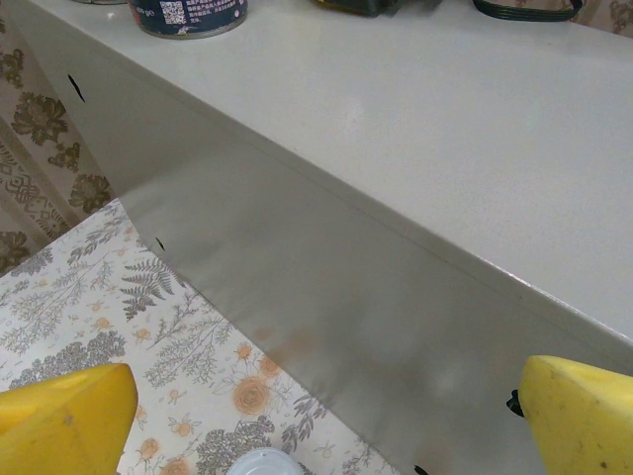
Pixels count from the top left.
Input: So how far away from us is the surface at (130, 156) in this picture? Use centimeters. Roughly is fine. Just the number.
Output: 33
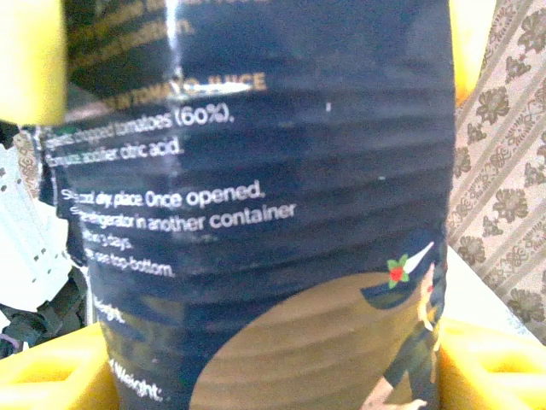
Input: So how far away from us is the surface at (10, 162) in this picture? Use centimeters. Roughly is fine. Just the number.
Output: 30
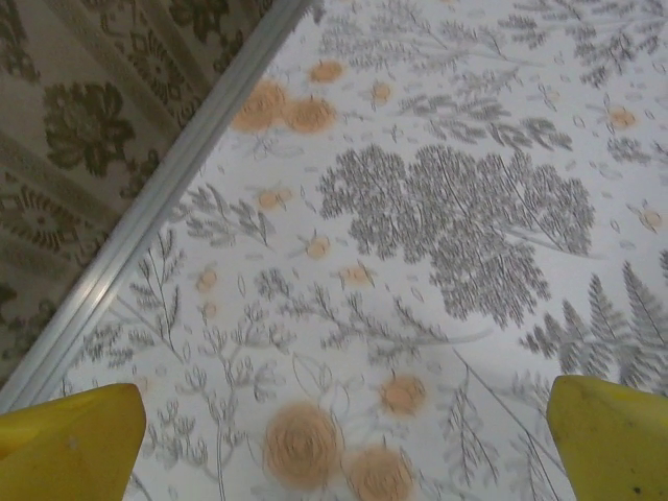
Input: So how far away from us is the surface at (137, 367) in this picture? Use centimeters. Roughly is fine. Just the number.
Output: 23
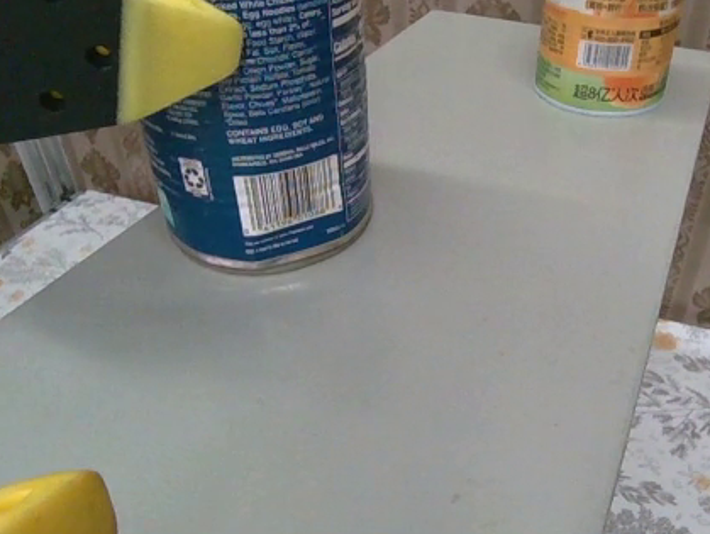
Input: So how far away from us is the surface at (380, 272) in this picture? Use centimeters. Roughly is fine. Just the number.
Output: 25
